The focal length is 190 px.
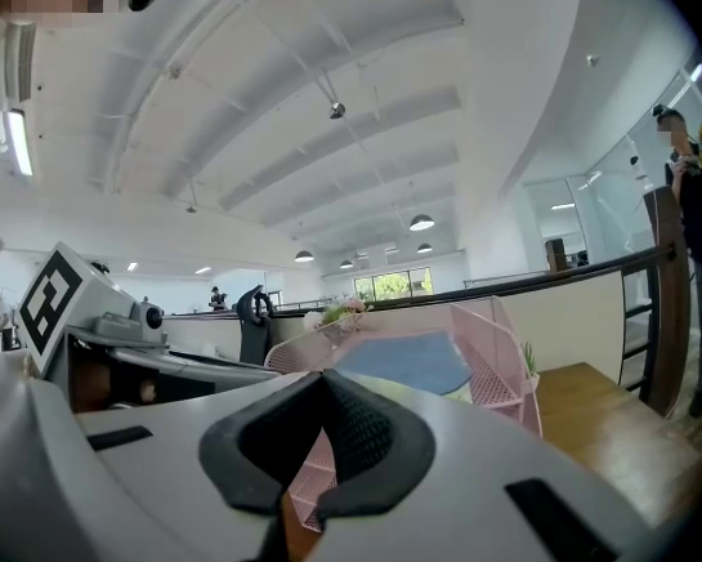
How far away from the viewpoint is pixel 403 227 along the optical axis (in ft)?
19.71

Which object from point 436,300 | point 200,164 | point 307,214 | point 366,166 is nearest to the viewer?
point 436,300

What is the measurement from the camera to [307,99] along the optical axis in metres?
1.99

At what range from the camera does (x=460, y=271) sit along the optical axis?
5950 mm

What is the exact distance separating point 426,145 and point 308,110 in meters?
2.27

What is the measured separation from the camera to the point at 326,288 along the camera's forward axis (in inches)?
241.86

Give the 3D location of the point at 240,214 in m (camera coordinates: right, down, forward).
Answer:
(-2.947, -1.793, 4.519)

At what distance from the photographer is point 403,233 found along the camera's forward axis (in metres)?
6.22

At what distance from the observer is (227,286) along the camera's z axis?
15.655ft

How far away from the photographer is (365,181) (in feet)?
13.57

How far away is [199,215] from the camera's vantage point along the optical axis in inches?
149.85

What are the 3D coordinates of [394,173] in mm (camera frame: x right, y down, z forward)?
(999, -2325, 3894)

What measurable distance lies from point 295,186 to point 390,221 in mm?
3011

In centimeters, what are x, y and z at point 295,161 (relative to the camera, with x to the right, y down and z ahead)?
(-102.6, -232.0, 328.0)

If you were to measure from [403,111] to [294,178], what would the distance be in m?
2.47

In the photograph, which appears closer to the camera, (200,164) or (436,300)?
(436,300)

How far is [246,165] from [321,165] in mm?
1470

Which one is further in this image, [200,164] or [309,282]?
[309,282]

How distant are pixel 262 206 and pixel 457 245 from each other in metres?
5.97

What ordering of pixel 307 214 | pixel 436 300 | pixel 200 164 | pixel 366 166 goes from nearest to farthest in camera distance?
pixel 436 300 < pixel 200 164 < pixel 366 166 < pixel 307 214

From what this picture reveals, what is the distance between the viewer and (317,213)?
5047 millimetres

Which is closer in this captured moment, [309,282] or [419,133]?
[419,133]

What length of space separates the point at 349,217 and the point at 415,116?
10.334 feet
